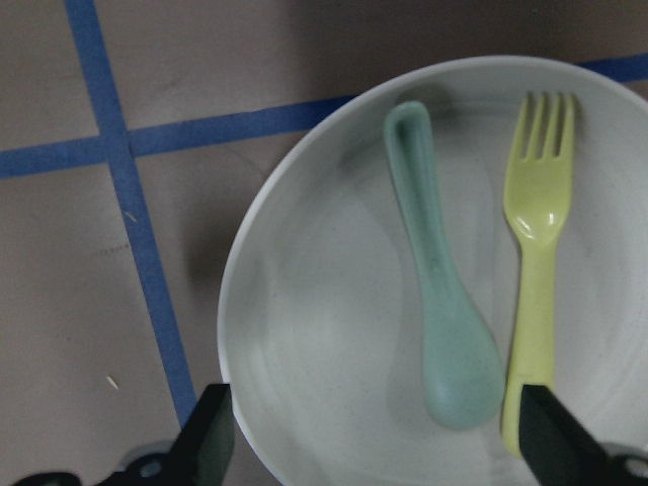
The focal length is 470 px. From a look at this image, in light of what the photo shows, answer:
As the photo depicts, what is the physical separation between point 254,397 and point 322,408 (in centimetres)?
3.4

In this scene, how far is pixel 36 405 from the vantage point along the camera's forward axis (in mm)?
191

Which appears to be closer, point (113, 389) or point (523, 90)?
point (523, 90)

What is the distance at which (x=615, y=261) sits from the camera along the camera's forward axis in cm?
20.6

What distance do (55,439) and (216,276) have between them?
0.099m

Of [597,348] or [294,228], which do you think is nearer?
[294,228]

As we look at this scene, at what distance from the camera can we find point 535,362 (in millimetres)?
196

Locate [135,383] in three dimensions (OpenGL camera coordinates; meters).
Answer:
(-0.080, -0.059, -0.194)

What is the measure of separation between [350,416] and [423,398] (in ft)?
0.112

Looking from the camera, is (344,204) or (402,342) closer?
(344,204)

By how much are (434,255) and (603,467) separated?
96 millimetres

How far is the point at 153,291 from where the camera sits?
0.185 metres

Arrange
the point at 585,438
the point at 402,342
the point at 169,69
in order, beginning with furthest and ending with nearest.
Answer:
the point at 402,342, the point at 169,69, the point at 585,438

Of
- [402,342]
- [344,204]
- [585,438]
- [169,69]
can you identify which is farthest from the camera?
[402,342]

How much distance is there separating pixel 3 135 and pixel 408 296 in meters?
0.164

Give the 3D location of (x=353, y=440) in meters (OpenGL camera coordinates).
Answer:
(0.012, -0.091, -0.214)

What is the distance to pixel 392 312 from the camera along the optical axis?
20.0cm

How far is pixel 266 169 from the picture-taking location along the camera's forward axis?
0.177 meters

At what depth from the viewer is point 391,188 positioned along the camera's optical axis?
0.608ft

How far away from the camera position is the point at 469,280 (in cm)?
20.1

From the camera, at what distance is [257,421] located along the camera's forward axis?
7.46 inches

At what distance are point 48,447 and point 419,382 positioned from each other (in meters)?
0.162

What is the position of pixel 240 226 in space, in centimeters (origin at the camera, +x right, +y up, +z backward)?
(-3.3, 0.6, -17.8)
